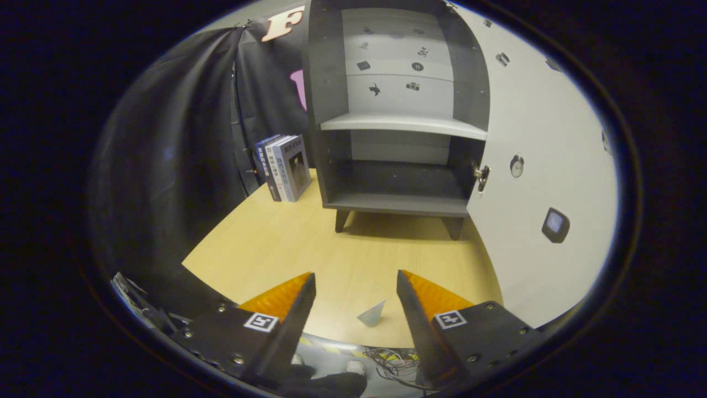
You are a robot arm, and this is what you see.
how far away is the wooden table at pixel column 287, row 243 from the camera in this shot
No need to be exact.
48 cm
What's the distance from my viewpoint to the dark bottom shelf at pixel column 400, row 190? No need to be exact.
46 cm
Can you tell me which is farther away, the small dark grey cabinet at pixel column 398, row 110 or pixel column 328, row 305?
The small dark grey cabinet at pixel column 398, row 110
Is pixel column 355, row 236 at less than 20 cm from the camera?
Nope
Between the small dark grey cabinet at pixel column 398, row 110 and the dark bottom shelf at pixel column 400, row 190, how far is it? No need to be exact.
30 cm
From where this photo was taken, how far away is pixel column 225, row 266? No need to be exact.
41 cm
